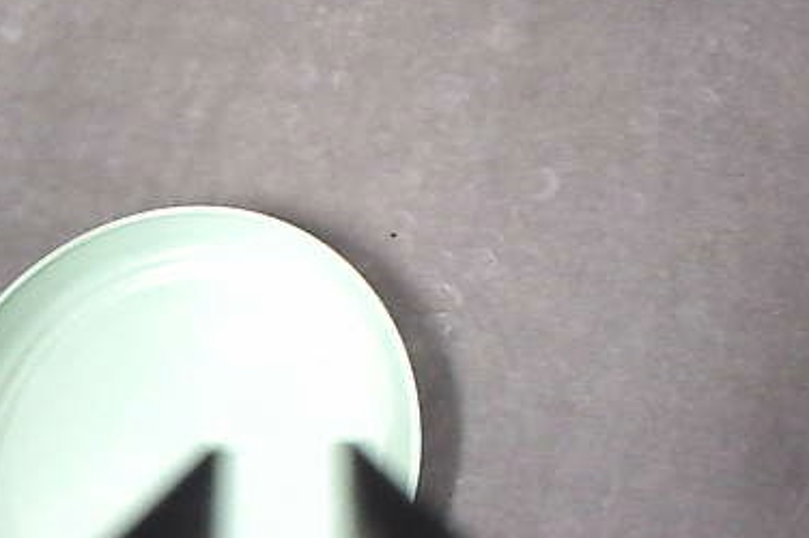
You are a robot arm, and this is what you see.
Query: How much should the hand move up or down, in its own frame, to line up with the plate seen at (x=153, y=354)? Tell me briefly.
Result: The gripper should go 11.9 cm down.
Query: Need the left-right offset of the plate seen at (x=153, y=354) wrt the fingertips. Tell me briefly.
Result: It comes to 5.3 cm to the left.
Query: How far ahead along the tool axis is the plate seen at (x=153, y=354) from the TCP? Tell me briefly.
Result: About 25.8 cm, forward only.
